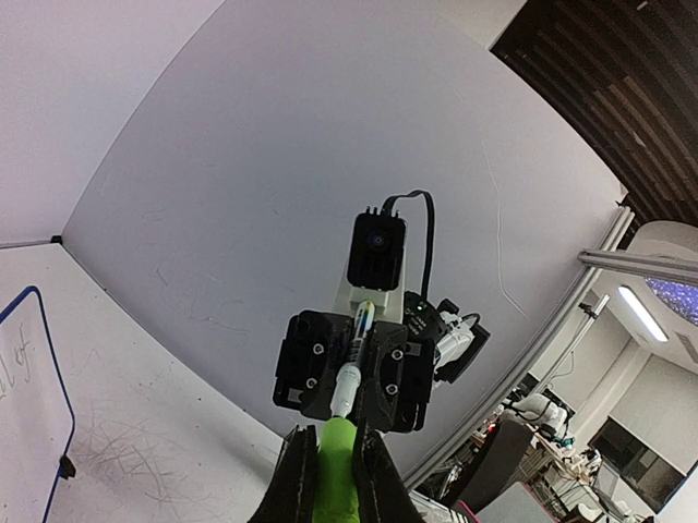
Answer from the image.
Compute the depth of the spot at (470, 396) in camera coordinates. 29.4 inches.
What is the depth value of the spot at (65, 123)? 22.2 inches.
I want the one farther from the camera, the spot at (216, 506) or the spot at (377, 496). The spot at (216, 506).
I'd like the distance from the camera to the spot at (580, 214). 27.9 inches.
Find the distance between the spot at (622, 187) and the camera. 27.5 inches.
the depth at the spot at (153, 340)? 28.5 inches.
